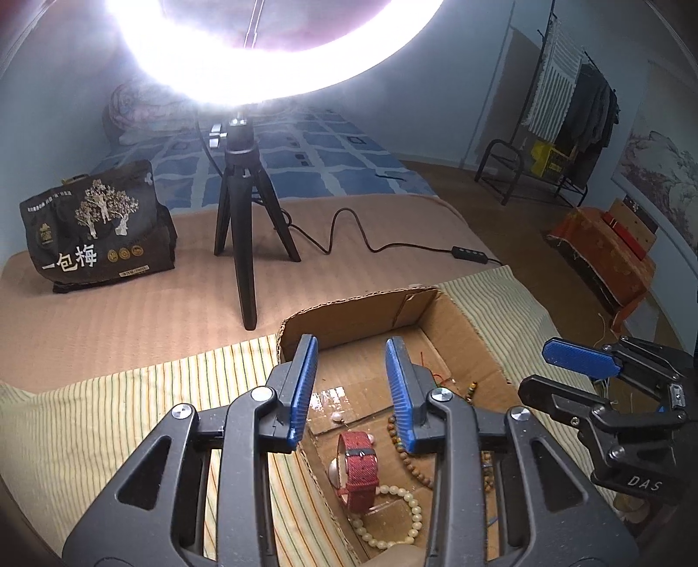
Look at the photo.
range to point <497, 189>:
1.61 metres
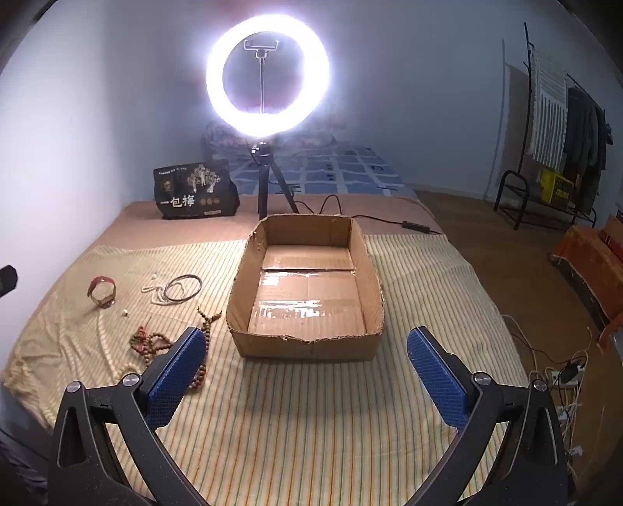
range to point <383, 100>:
1.35 metres
